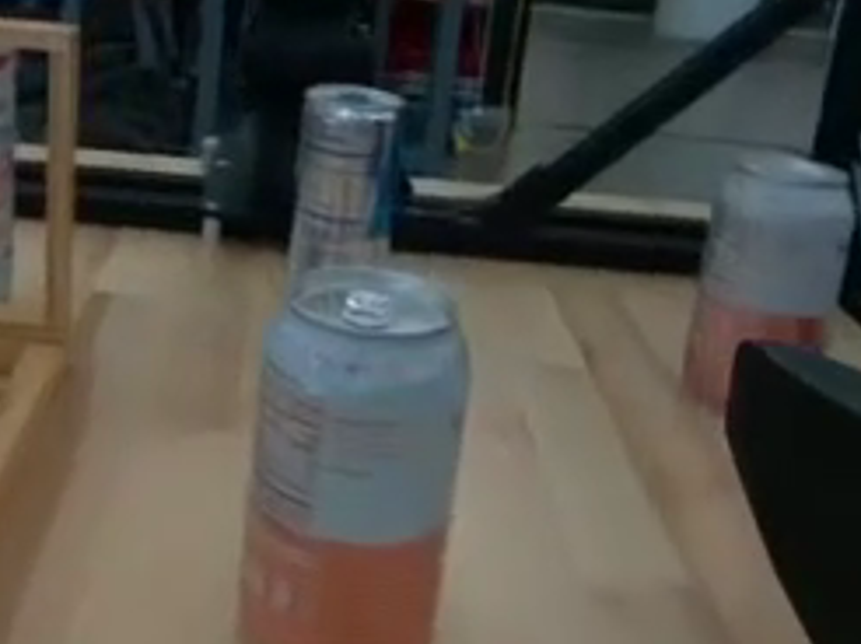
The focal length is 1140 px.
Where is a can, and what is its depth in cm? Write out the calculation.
Location: (369, 372)
Edges: (254, 462), (452, 487)
Size in pixels = √((452 − 254)² + (487 − 462)²) = 200 px
Real size ≈ 6.0 cm
Distance from the camera = focal length × real size ÷ size in pixels = 1140 × 6.0 ÷ 200 = 34.2 cm
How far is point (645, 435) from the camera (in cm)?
53.9
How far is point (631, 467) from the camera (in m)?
0.512
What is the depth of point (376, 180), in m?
0.583
